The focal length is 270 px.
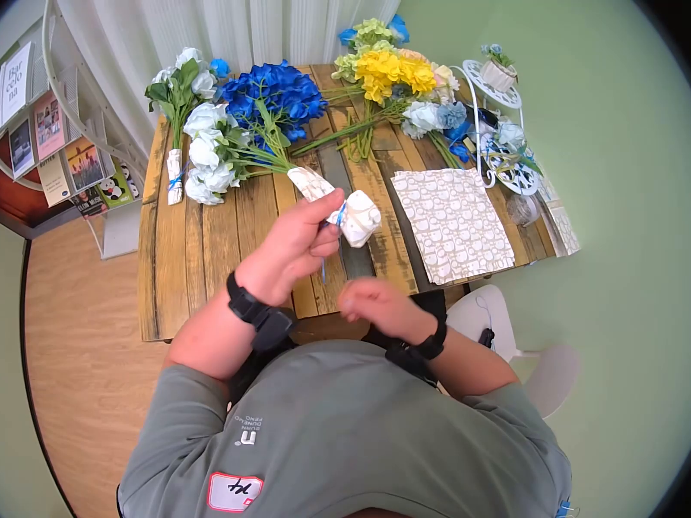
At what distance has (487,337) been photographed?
0.825 metres

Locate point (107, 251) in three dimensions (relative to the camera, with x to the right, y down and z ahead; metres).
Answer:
(-1.318, -0.056, 1.036)

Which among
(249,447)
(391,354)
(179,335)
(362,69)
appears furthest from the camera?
(362,69)

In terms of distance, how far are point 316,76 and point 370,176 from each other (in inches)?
17.44

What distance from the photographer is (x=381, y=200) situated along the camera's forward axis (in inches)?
22.72

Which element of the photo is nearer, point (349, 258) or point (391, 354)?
point (391, 354)

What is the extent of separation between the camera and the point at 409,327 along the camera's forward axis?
36.6 centimetres

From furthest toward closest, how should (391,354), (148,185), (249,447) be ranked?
(148,185)
(391,354)
(249,447)

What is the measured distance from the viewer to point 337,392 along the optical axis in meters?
0.299

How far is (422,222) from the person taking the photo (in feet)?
1.883

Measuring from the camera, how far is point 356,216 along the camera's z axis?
308 mm

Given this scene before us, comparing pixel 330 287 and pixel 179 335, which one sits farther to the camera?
pixel 330 287

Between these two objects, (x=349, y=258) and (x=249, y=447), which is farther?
(x=349, y=258)

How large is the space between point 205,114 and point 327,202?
310 mm

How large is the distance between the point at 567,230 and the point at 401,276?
58.3 cm

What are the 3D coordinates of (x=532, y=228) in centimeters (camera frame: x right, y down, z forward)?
(54.9, -9.4, 63.5)

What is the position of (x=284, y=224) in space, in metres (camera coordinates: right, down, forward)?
(-0.076, -0.043, 0.322)

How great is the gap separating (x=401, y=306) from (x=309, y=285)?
0.649 ft

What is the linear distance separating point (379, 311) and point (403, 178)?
367mm

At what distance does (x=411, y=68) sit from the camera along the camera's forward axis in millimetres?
493

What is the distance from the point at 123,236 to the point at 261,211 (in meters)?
1.202

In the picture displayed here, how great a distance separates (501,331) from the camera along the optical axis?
0.829 m

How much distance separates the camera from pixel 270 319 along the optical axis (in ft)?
1.041
